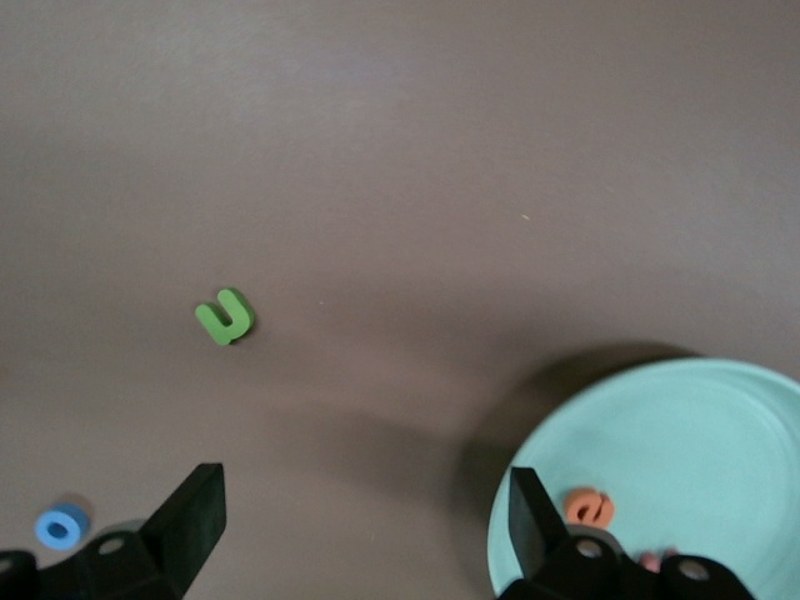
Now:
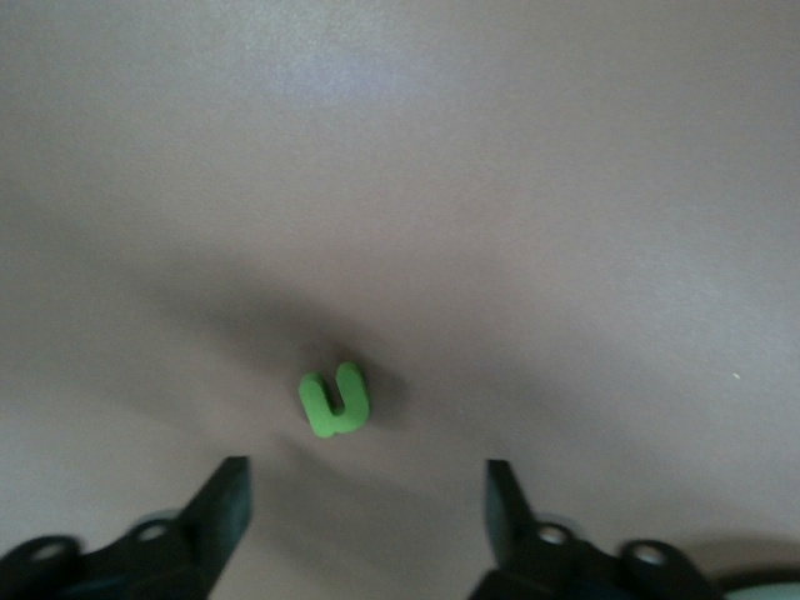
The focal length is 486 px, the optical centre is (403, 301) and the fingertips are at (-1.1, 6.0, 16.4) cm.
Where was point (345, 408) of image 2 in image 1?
[232, 319]
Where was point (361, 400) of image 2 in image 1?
[242, 312]
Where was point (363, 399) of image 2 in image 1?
[243, 311]
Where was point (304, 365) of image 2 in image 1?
[197, 299]
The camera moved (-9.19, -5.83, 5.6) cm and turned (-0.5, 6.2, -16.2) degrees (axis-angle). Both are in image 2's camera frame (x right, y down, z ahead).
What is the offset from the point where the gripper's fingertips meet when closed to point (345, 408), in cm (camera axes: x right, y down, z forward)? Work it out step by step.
Same point in image 1: (232, 319)
Lens distortion: small
Corrected for the turn = (232, 319) rotated by (0.5, -6.2, 16.2) degrees = (173, 257)
Disparity in x = 173 - 345 = -172 px
Pixels from centre = 173 - 403 = -230 px
Depth = (focal length * move right - pixels from centre * move ahead) / disparity = (486 * (-9.19) - (-230) * 5.6) / (-172) = (-4466.34 - (-1288)) / (-172) = -3178.34 / (-172) = 18.5 cm
Right of the camera = (x - centre x) * depth / focal length = (345 - 403) * 18.5 / 486 = -2.2 cm
Down from the camera = (y - centre y) * depth / focal length = (408 - 301) * 18.5 / 486 = 4.1 cm
Offset = (right, down, depth) - fingertips = (-2.2, 4.1, 18.5) - (-1.1, 6.0, 16.4) = (-1.1, -1.9, 2.1) cm
If I closed now, would that point be between the fingertips? no
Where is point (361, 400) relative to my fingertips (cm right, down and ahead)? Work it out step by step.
Same point in image 1: (242, 312)
Lens distortion: small
Corrected for the turn = (242, 312) rotated by (0.5, -6.2, 16.2) degrees = (186, 253)
Disparity in x = 186 - 361 = -175 px
Pixels from centre = 186 - 403 = -217 px
Depth = (focal length * move right - pixels from centre * move ahead) / disparity = (486 * (-9.19) - (-217) * 5.6) / (-175) = (-4466.34 - (-1215.2)) / (-175) = -3251.14 / (-175) = 18.6 cm
Right of the camera = (x - centre x) * depth / focal length = (361 - 403) * 18.6 / 486 = -1.6 cm
Down from the camera = (y - centre y) * depth / focal length = (400 - 301) * 18.6 / 486 = 3.8 cm
Offset = (right, down, depth) - fingertips = (-1.6, 3.8, 18.6) - (-1.1, 6.0, 16.4) = (-0.5, -2.2, 2.2) cm
If I closed now, would that point be between the fingertips? no
